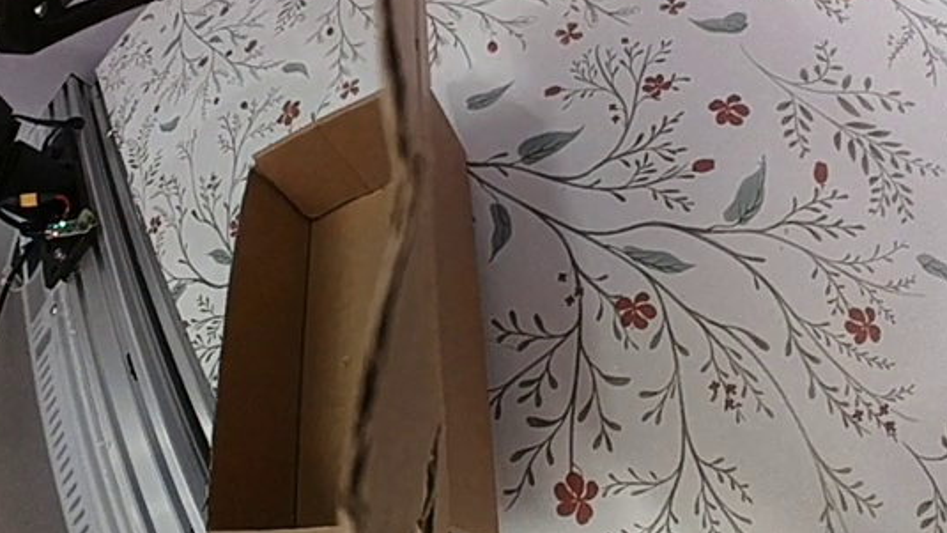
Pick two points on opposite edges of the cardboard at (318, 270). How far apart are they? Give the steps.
Actual size ~ 10.5 cm
Opposite edges: (232, 270), (475, 270)
Apparent size = 475 - 232 = 243 px
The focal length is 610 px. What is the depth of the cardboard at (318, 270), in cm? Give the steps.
Distance = focal length * actual size / apparent size = 610 * 10.5 / 243 = 26.4 cm
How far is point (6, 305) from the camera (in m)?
0.498
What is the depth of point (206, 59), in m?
0.450
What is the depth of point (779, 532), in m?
0.166
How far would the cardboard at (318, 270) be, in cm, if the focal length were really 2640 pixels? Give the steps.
Distance = focal length * actual size / apparent size = 2640 * 10.5 / 243 = 114.1 cm
